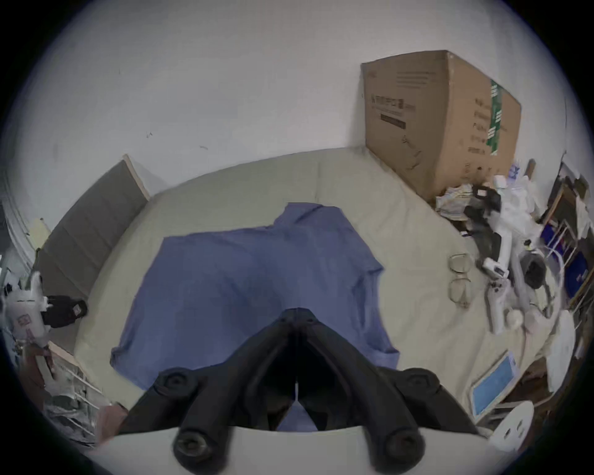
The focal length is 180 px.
- nearest to cam (point (160, 177)|point (404, 169)): point (404, 169)
- range to point (160, 328) (mm): 297
- depth of point (320, 94) (mm): 697
- point (340, 160) z distance from camera (mm): 761
- point (333, 186) depth estimate (mm): 593
